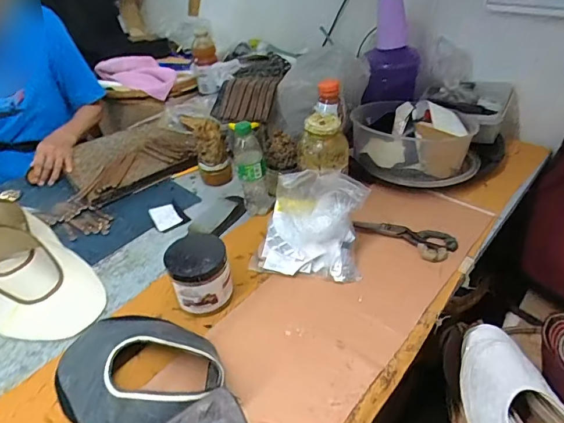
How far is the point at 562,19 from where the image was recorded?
0.855 metres

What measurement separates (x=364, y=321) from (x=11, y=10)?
1038mm

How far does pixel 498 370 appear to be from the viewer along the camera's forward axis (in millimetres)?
703

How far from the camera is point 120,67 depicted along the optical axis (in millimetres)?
1311

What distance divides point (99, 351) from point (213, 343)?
0.156 m

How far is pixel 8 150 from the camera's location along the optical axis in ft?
3.756

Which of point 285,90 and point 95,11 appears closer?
point 285,90

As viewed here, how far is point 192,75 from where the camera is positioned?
1.306 m

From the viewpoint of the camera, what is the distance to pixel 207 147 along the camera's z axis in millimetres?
888

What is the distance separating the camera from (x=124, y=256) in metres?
0.788

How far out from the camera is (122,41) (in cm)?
141.0

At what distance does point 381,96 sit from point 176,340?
75.7 centimetres

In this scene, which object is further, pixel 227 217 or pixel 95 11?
pixel 95 11

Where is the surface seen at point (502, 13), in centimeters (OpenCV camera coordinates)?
(47.3, -42.6, 93.1)

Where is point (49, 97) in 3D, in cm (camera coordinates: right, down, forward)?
(-60.4, -29.6, 113.1)

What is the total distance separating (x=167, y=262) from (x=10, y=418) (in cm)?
27.5

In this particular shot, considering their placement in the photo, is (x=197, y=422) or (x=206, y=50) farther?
(x=206, y=50)

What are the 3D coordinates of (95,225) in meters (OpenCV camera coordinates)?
(-0.367, 0.027, 0.854)

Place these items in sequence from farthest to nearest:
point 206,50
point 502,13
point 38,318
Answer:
1. point 206,50
2. point 502,13
3. point 38,318

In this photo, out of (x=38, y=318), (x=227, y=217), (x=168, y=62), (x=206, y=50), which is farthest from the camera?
(x=168, y=62)

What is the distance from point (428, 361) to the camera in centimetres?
76.5

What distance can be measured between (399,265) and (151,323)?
414mm

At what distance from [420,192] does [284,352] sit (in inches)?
16.66
